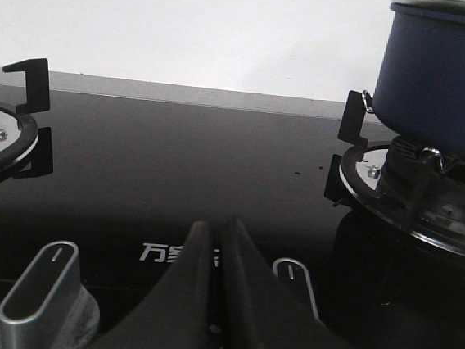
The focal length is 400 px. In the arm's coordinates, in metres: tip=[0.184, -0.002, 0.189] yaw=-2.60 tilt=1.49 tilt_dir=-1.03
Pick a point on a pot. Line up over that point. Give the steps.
Pot: pixel (435, 79)
Spot straight below the gripper: below the picture
Error right in the picture ≈ 0.139 m
Error up in the picture ≈ 0.158 m
Picture right, in the arm's axes = (cos(yaw), sin(yaw)) = (cos(-2.60), sin(-2.60)) = (-0.857, -0.516)
Picture up, in the arm's axes = (-sin(yaw), cos(yaw)) = (0.516, -0.857)
Move = error right × picture right + error up × picture up = 0.139 × (-0.857, -0.516) + 0.158 × (0.516, -0.857) = (-0.038, -0.207) m
New position = tip + move = (0.184, -0.002) + (-0.038, -0.207) = (0.146, -0.209) m
Length of the move = √((-0.038)² + (-0.207)²) = 0.210 m
Lined up before moving (within 0.02 m)? 0.210 ≥ 0.02, so no
